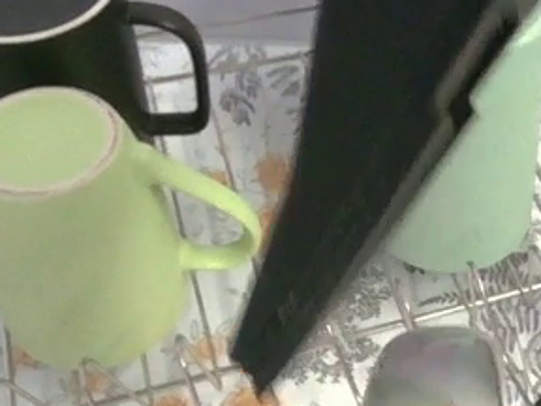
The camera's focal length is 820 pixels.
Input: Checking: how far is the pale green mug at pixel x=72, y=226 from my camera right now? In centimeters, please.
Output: 33.1 cm.
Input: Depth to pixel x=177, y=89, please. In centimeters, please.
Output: Roughly 51.5 cm.
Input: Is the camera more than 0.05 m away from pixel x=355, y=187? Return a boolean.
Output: True
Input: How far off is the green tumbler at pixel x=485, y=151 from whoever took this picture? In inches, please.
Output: About 13.3 in from the camera.
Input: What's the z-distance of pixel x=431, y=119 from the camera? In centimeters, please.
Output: Maybe 8.5 cm.
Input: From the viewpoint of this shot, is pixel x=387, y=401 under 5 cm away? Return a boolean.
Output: False
